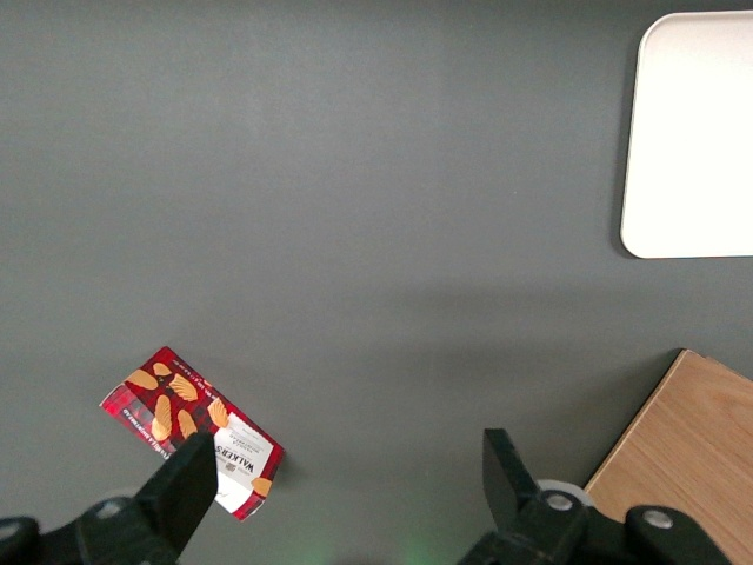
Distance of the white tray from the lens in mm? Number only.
527

